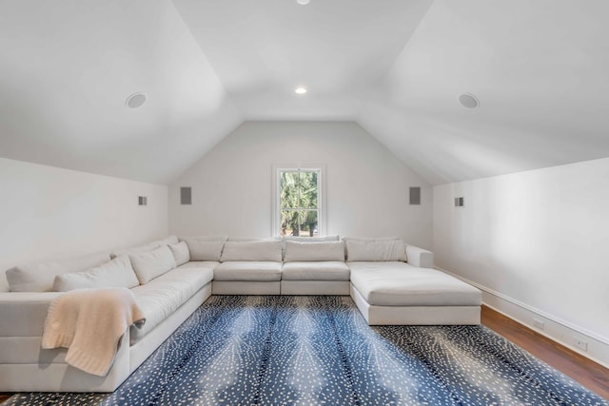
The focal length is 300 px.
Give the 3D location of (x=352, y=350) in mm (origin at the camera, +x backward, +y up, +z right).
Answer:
(-2574, -1284, 418)

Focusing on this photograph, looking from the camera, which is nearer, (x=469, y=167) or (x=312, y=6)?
(x=312, y=6)

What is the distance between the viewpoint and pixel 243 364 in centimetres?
235

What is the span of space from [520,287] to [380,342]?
1.80 metres

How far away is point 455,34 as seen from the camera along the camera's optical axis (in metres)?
2.23

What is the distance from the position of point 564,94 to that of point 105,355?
141 inches

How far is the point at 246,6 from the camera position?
7.28 ft

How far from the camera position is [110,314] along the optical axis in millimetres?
1979

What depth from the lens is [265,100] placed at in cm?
419

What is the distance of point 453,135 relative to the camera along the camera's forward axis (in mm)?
3455

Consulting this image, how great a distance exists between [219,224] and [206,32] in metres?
3.35

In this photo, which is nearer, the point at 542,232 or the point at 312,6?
the point at 312,6

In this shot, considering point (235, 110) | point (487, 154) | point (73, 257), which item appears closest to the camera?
point (73, 257)

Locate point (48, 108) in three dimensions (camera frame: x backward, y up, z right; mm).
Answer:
(-2250, 717, -1952)

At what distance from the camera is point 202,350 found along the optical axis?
2568mm

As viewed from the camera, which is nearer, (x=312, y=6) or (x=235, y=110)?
(x=312, y=6)

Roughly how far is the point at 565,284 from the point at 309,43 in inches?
127

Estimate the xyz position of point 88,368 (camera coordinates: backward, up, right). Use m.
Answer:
(-1.91, -1.07, -1.40)

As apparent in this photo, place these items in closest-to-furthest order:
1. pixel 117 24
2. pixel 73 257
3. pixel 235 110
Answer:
pixel 117 24
pixel 73 257
pixel 235 110

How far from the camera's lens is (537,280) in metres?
3.03

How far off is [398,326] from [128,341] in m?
2.45

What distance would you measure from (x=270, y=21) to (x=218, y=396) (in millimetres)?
2818

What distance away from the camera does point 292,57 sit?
9.76 ft
